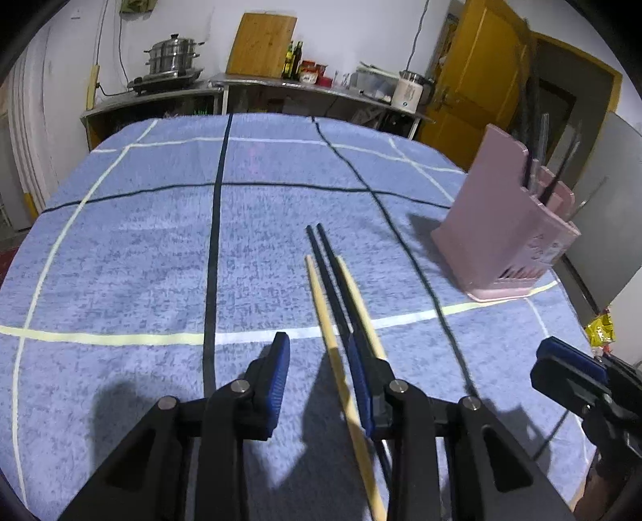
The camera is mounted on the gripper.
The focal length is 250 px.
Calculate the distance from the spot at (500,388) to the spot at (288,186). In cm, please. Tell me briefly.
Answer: Just about 26.5 cm.
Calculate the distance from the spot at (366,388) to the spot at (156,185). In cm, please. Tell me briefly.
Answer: Just about 25.7 cm.
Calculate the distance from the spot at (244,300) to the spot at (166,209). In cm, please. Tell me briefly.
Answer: Just about 12.0 cm.
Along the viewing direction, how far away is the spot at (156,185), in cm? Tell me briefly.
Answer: I'd estimate 20.2 cm.
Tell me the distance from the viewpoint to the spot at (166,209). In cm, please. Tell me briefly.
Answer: The depth is 18.3 cm.
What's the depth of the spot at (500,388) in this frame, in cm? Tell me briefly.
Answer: Close to 13.5 cm.
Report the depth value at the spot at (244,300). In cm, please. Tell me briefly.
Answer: That's 14.7 cm.
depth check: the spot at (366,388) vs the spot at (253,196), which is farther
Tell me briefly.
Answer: Looks like the spot at (253,196).
